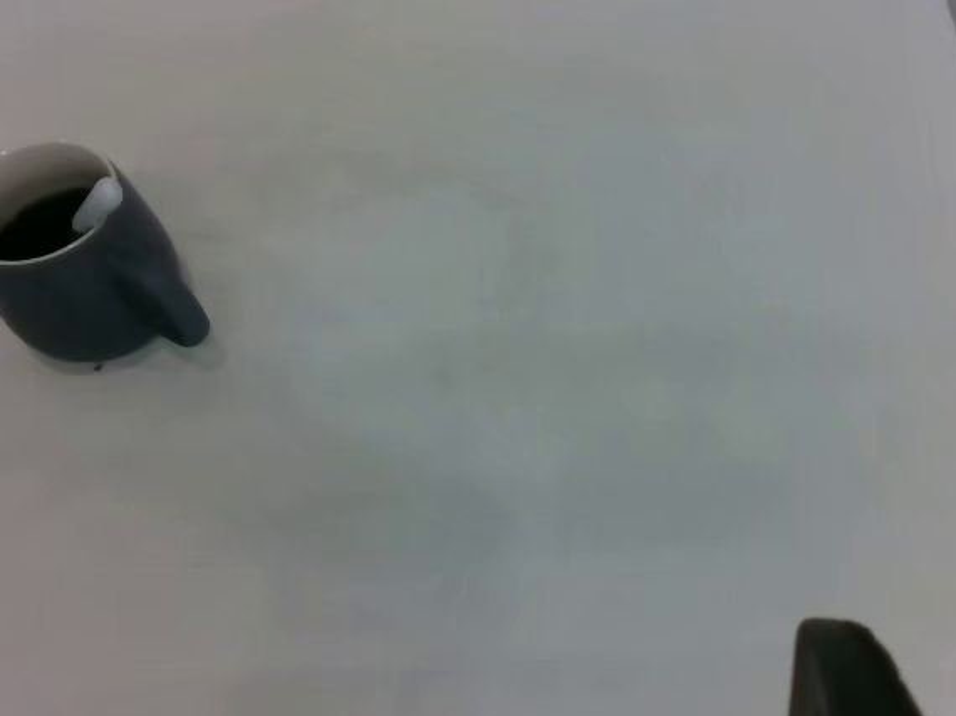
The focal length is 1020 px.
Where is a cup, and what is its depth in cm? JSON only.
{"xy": [76, 302], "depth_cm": 50.7}
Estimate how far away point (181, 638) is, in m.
0.476
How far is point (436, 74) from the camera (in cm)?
65.3
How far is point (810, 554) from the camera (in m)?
0.496
